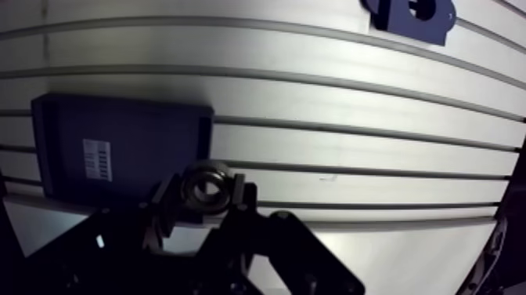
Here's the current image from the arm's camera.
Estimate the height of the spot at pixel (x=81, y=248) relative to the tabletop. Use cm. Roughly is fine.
22
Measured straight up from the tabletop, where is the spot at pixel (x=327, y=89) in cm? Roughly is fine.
0
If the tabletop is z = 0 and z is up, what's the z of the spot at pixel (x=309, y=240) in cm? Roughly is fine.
21
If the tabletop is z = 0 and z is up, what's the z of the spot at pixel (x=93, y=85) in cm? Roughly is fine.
0
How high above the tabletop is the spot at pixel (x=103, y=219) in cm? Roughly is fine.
20
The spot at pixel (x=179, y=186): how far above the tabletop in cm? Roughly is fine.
15
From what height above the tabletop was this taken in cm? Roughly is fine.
30
